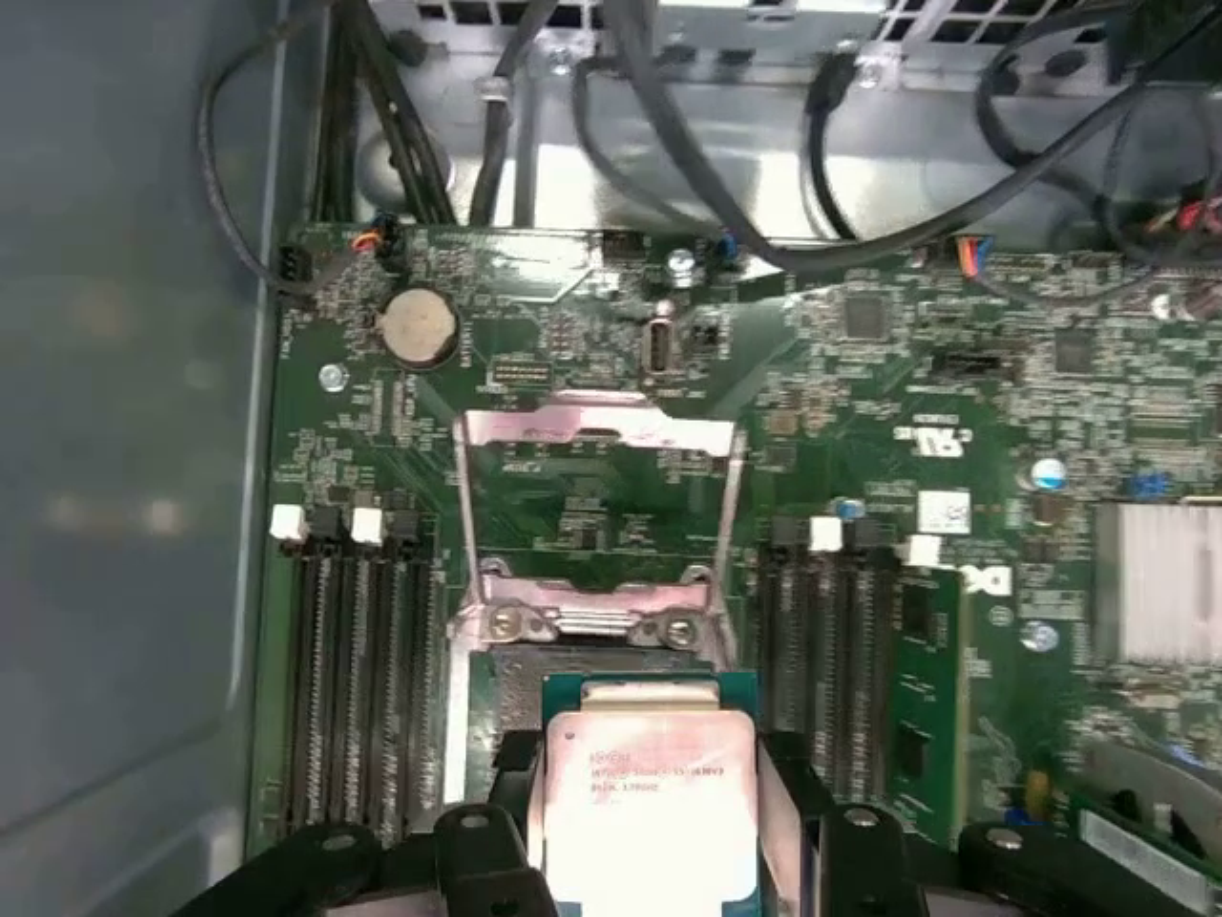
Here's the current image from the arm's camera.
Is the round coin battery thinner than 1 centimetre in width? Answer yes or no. no
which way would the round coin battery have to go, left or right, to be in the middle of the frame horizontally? right
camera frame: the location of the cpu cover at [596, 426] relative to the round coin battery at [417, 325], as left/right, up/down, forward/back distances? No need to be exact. right: 5 centimetres, down: 3 centimetres and forward: 0 centimetres
